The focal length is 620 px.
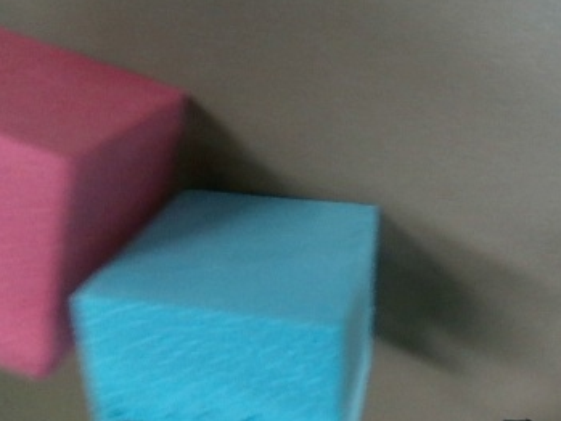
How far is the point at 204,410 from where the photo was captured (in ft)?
0.46

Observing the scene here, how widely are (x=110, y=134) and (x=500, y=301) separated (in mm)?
114

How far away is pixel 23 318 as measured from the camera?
142mm

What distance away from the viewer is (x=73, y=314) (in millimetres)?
148

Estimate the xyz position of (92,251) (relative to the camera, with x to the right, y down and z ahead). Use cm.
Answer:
(-4.3, 0.9, 14.9)

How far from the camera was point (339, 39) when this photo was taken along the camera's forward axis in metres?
0.16

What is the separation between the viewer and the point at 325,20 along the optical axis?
0.16m

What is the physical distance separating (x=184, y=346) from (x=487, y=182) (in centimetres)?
8.8

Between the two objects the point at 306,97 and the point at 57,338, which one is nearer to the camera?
the point at 57,338

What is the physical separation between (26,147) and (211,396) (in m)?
0.06

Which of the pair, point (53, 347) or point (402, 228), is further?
point (402, 228)

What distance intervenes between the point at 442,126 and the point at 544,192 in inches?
1.29

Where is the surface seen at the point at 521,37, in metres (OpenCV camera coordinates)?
(0.059, -0.042, 0.146)

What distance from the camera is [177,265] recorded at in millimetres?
146

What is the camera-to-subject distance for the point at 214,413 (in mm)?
140

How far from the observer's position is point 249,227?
164 mm

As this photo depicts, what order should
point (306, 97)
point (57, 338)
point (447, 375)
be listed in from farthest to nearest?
point (447, 375) → point (306, 97) → point (57, 338)

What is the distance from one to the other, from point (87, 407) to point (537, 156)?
0.18m

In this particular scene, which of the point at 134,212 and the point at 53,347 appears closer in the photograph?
the point at 53,347

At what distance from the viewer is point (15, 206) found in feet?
0.43

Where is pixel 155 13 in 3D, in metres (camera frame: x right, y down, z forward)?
(-0.033, -0.052, 0.170)

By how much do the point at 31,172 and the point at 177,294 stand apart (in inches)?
1.47

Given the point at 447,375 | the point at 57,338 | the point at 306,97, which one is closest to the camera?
the point at 57,338
